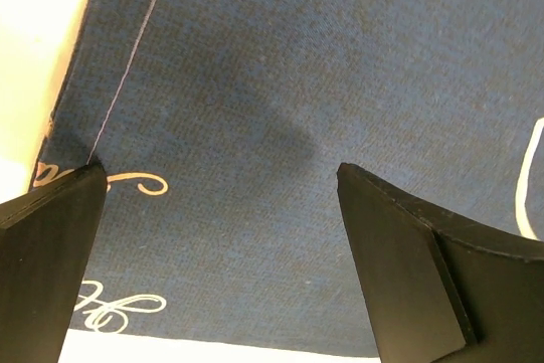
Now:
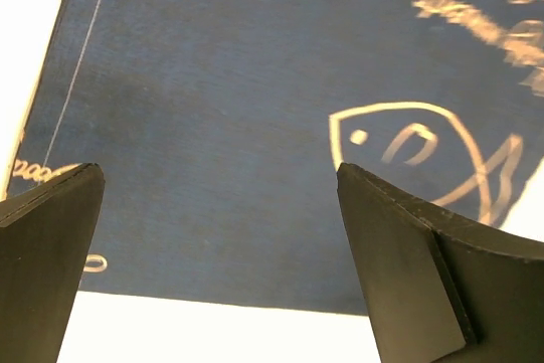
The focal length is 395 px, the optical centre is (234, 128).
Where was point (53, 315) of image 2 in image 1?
on the gripper
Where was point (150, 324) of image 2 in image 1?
out of view
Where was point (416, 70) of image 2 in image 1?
out of view
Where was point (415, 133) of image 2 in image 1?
hidden
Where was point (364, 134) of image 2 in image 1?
hidden
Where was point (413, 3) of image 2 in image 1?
out of view
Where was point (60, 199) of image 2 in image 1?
on the gripper
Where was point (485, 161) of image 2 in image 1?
out of view
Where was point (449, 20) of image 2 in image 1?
out of view
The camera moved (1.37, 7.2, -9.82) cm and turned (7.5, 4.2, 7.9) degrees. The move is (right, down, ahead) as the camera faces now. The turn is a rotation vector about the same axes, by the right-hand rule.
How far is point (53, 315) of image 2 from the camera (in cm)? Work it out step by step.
Match in image 1: it moves with the camera, so can't triangulate
Depth by eye ~ 11.0 cm
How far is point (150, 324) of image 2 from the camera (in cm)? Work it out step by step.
Match in image 1: out of view, so can't triangulate
Depth by eye ~ 31.7 cm
